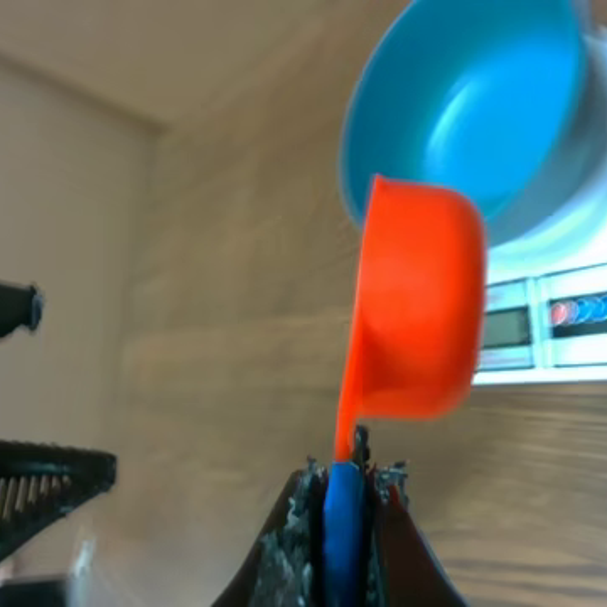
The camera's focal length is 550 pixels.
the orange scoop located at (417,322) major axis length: 5.0 centimetres
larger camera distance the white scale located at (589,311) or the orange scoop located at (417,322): the white scale
